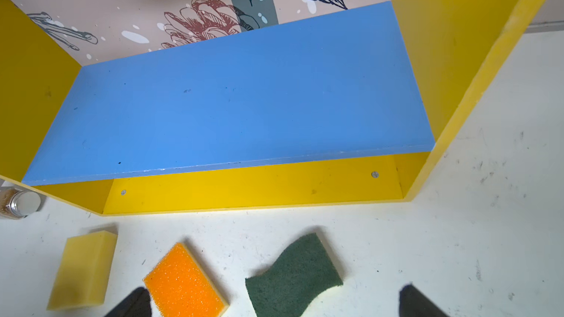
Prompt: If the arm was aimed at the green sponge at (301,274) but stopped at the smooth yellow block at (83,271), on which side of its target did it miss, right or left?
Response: left

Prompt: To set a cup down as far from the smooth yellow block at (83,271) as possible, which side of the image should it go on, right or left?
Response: right

